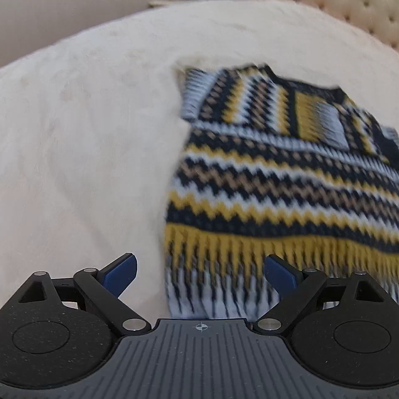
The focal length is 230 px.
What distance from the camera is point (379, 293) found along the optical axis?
6.6 cm

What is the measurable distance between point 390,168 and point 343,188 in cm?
15.5

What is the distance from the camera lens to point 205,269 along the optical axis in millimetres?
209

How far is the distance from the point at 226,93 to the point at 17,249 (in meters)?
0.372

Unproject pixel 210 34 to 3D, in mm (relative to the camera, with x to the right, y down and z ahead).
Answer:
(28, -432, 488)

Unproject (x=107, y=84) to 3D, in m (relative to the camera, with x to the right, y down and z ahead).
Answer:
(-0.158, -0.202, 0.342)

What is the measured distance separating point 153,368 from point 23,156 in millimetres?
339

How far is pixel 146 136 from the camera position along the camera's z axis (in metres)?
0.287

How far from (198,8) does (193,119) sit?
0.665m

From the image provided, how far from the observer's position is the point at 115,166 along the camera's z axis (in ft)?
0.855

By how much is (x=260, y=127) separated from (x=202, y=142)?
0.095 m

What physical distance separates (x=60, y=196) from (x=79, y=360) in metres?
0.239

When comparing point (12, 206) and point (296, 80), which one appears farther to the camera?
point (296, 80)

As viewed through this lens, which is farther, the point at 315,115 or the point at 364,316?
the point at 315,115

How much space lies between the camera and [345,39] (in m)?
0.644

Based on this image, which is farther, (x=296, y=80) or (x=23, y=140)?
(x=296, y=80)

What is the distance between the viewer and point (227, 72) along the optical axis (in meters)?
0.387

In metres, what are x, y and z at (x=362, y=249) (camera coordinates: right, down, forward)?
(0.198, 0.059, 0.223)

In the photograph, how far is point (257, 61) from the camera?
1.413 feet

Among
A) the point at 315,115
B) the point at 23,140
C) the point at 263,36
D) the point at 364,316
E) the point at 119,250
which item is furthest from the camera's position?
the point at 263,36

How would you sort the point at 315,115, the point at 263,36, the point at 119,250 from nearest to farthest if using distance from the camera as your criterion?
the point at 119,250
the point at 315,115
the point at 263,36

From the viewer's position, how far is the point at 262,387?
0.121ft

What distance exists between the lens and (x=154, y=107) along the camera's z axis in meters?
0.315
